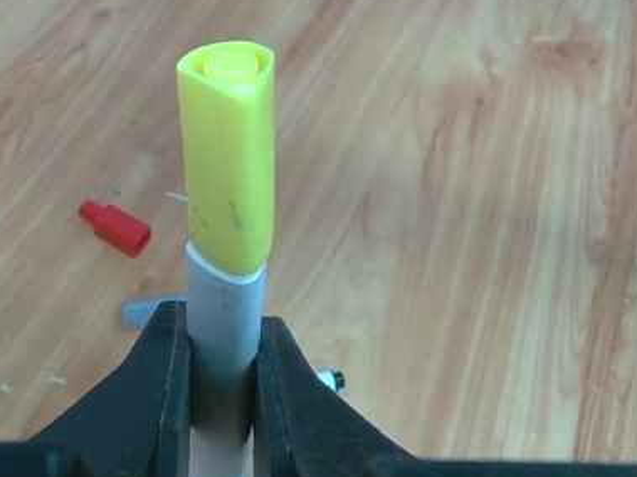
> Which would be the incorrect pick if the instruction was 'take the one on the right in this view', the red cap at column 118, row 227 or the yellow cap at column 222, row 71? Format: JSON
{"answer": "the red cap"}
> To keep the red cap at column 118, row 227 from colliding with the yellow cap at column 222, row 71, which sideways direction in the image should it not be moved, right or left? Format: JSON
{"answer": "right"}
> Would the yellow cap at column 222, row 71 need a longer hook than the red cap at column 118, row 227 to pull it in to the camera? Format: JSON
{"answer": "no"}
